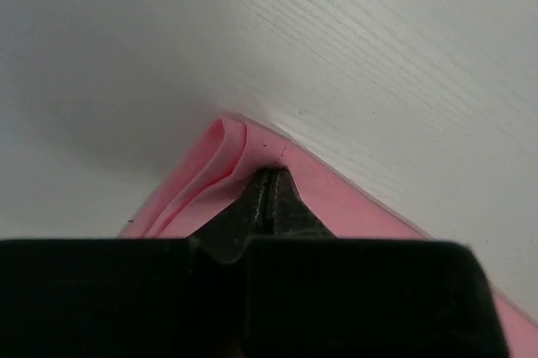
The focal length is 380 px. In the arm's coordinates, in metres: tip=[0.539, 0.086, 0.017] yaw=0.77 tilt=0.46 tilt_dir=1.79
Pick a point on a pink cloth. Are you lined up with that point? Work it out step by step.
Pink cloth: pixel (232, 149)
Going straight down, the gripper lands at: (273, 176)
Error right in the image ~ -0.015 m
Error up in the image ~ 0.017 m
Image right, in the arm's axes = (cos(yaw), sin(yaw)) = (cos(0.77), sin(0.77)) = (0.718, 0.696)
Image up, in the arm's axes = (-sin(yaw), cos(yaw)) = (-0.696, 0.718)
Move = error right * image right + error up * image up = -0.015 * (0.718, 0.696) + 0.017 * (-0.696, 0.718) = (-0.023, 0.002) m
Goal = tip + move = (0.539, 0.086) + (-0.023, 0.002) = (0.516, 0.088) m
Distance to move = sqrt((-0.023)**2 + 0.002**2) = 0.023 m
Lined up (within 0.02 m)? 0.023 >= 0.02, so no
